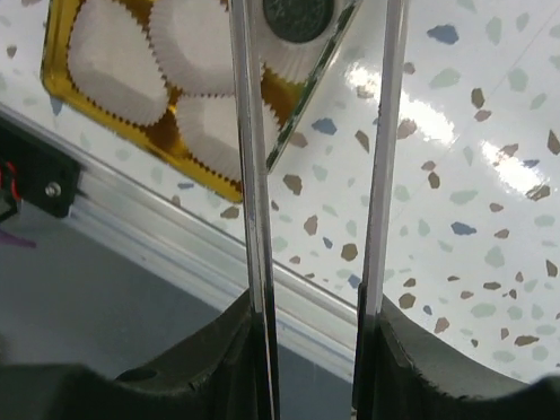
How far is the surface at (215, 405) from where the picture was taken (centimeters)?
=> The camera is 7.0 cm from the surface at (215, 405).
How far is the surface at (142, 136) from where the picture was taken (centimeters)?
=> The camera is 34.9 cm from the surface at (142, 136).
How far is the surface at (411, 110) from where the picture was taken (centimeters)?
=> The camera is 31.1 cm from the surface at (411, 110).
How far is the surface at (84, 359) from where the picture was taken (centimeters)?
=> The camera is 57.6 cm from the surface at (84, 359).
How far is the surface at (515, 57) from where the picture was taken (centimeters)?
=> The camera is 27.5 cm from the surface at (515, 57).
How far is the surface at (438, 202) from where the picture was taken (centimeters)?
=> The camera is 33.8 cm from the surface at (438, 202).
